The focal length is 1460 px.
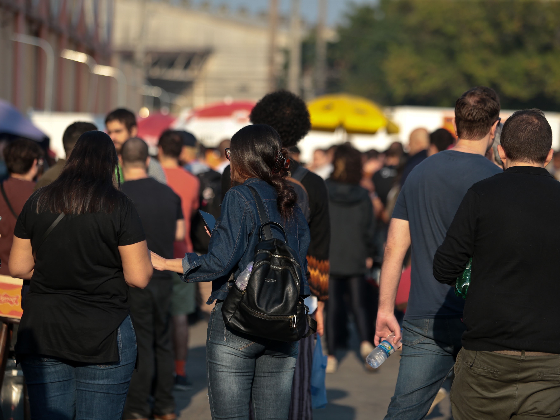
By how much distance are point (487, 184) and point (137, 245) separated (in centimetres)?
165

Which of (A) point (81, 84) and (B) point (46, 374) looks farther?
(A) point (81, 84)

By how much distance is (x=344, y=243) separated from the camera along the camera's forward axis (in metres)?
15.0

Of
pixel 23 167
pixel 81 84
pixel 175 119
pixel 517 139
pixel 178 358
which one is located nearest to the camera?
pixel 517 139

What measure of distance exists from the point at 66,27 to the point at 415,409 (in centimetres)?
4283

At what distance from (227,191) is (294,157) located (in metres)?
2.25

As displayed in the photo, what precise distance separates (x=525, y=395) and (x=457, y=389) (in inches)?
17.8

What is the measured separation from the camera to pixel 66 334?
6.73 metres

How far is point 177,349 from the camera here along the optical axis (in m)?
12.9

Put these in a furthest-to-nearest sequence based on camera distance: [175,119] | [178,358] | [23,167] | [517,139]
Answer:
1. [175,119]
2. [178,358]
3. [23,167]
4. [517,139]

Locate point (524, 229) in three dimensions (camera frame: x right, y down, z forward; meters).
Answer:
(1.03, 0.08, 6.16)

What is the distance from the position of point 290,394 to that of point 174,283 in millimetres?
5524

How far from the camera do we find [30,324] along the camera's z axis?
6.77m

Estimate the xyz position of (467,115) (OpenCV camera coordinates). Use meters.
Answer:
(0.96, -0.48, 7.52)

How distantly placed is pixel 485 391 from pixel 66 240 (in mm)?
2003

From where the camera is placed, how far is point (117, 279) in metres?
6.92

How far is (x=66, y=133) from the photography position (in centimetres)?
1043

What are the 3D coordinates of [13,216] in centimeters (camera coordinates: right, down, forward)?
(-177, 5, 973)

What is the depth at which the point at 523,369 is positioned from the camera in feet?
20.2

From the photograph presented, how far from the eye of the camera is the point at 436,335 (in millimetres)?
7221

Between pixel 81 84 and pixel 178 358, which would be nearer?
pixel 178 358

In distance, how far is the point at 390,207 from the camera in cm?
1639

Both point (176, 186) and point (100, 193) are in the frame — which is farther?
point (176, 186)
